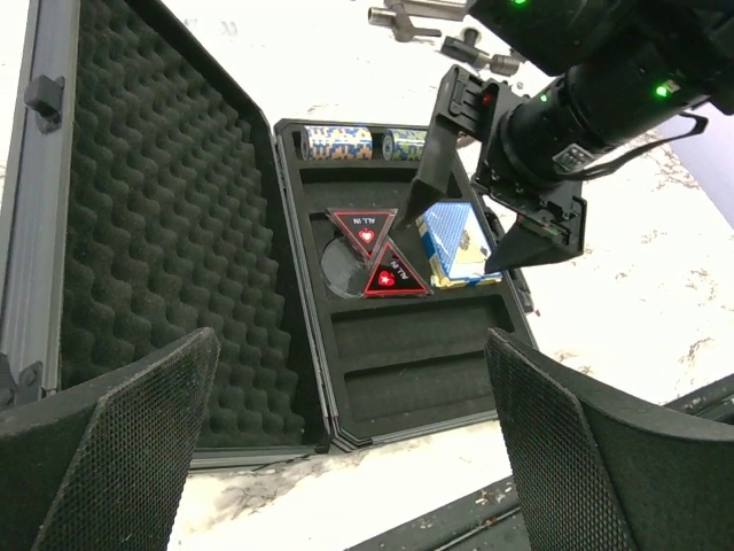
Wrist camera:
### From where this photo was taken, how far away is the surface at (447, 405)?
A) 9.6 in
B) 22.9 in
C) 6.2 in
D) 14.8 in
D

### What is the true 3D distance from the surface at (531, 124) to the surface at (595, 532)?
A) 3.1 in
B) 5.5 in
C) 9.9 in
D) 1.7 in
C

### Depth to the surface at (709, 401), please.
A) 39.9 in
B) 10.8 in
C) 5.7 in
D) 20.8 in
D

### Order the surface at (595, 532) and the surface at (531, 124) by distance to the camera: which is closest?
A) the surface at (531, 124)
B) the surface at (595, 532)
B

### How far off is the surface at (592, 459) from whoever took this picture?
A) 1.6 in
B) 0.4 in
C) 3.2 in
D) 0.8 in
C

